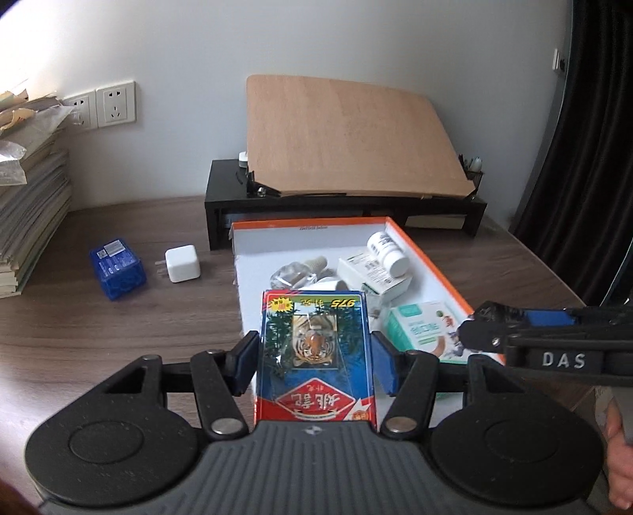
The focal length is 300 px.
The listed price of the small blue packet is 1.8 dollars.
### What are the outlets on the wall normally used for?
They are used to supply electrical power to plugged-in devices.

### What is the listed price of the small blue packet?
1.8 dollars.

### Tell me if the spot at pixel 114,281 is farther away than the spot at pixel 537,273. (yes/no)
No.

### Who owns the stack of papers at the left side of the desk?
The photo cannot show that.

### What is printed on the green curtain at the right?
The curtain is black, not green.

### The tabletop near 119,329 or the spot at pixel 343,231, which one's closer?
The tabletop near 119,329.

